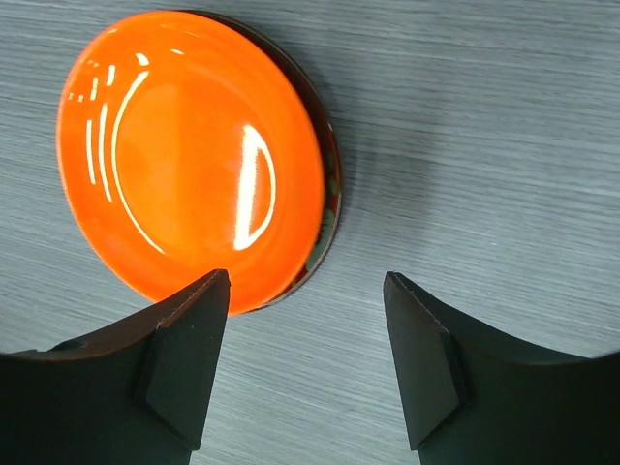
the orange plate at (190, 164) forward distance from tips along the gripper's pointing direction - 73 mm
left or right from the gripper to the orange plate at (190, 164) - left
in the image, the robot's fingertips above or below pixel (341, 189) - below
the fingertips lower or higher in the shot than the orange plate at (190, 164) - lower
